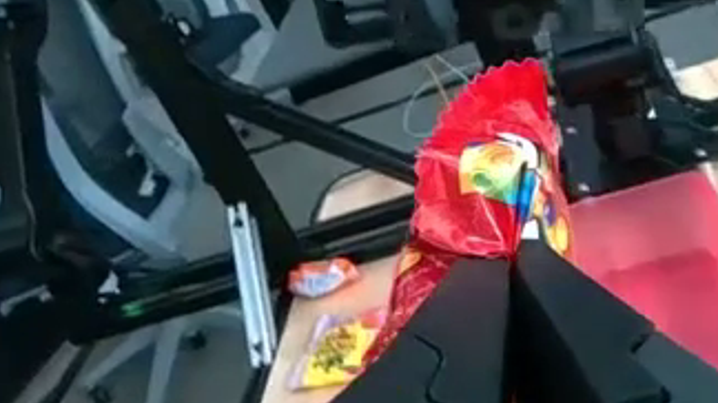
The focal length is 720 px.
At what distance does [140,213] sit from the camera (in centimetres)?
186.8

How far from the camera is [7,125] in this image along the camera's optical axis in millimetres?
740

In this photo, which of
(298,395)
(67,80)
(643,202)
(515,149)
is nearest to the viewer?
(515,149)

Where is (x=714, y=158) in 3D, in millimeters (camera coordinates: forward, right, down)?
(608, 317, -38)

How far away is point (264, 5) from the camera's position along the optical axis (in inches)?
141.65

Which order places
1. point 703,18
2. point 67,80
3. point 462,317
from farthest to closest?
point 703,18
point 67,80
point 462,317

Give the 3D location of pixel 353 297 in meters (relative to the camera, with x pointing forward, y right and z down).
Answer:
(0.690, -0.003, 0.089)

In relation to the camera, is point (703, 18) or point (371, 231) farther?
point (703, 18)

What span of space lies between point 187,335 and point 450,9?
2.161 metres

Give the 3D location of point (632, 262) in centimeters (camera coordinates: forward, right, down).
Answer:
(55.6, 21.8, 4.9)

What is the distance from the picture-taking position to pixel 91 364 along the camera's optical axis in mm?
2447

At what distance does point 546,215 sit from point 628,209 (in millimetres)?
457

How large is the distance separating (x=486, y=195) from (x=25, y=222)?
0.734 m

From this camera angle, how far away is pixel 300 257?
74.7cm

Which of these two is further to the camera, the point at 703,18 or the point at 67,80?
the point at 703,18

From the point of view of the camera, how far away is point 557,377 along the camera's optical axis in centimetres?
7.5

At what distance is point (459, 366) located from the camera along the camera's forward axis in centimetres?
6.7

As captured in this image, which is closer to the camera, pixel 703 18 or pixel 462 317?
pixel 462 317

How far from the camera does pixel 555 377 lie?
76 millimetres

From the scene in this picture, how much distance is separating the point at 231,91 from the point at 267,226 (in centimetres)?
14.4

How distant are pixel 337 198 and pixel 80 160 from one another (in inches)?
43.46

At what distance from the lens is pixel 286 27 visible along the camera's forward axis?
1.342 metres

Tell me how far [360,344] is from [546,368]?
0.547 m
